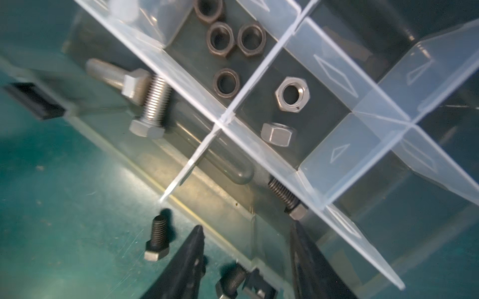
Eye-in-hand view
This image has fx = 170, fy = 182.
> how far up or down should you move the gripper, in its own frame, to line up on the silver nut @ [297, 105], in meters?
The TCP, moving up or down in the end effector's frame to center on the silver nut @ [297, 105], needs to go 0.056 meters up.
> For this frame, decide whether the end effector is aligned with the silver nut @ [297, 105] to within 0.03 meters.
No
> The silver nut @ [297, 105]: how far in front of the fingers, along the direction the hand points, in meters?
The approach-axis offset between the TCP and the silver nut @ [297, 105] is 0.062 meters.
